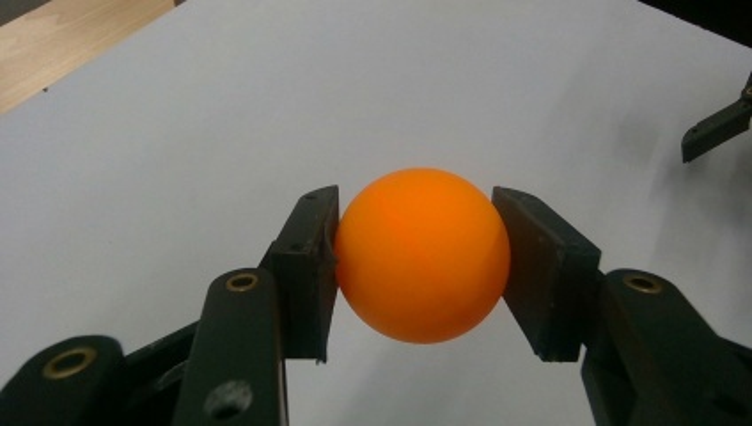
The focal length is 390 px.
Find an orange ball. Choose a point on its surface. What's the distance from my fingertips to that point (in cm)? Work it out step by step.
Where the fingertips would meet: pixel (410, 220), depth ~ 11.2 cm
Orange ball: pixel (421, 240), depth ~ 8.4 cm
Forward = object depth - fingertip depth = 8.4 - 11.2 = -2.8 cm
Right of the fingertips ~ 0.0 cm
Down from the fingertips ~ 0.4 cm
Straight-line distance = sqrt(forward**2 + right**2 + down**2) = sqrt((-2.8)**2 + 0.0**2 + 0.4**2) = 2.8 cm
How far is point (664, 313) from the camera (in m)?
0.064
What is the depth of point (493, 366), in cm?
20.0
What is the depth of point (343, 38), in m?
0.303
